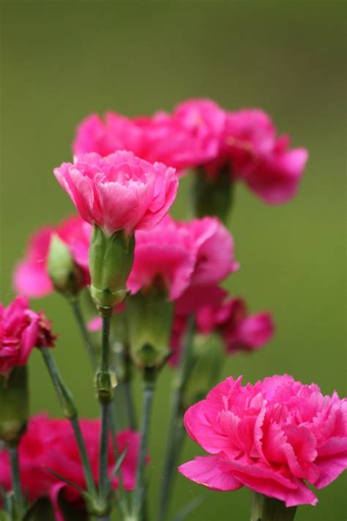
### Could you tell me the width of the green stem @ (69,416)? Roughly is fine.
4 mm

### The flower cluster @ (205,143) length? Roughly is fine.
92 mm

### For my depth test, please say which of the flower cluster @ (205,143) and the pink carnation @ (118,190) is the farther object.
The flower cluster

